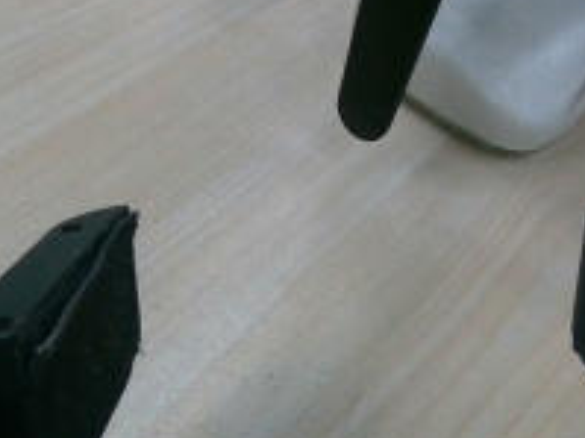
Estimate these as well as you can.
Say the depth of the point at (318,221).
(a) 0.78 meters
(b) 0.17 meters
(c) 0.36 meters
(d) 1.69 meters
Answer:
(b) 0.17 meters
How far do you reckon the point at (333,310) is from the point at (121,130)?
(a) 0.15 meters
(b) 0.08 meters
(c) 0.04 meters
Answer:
(b) 0.08 meters
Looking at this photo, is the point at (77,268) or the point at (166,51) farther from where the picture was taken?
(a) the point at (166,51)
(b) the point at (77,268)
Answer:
(a) the point at (166,51)
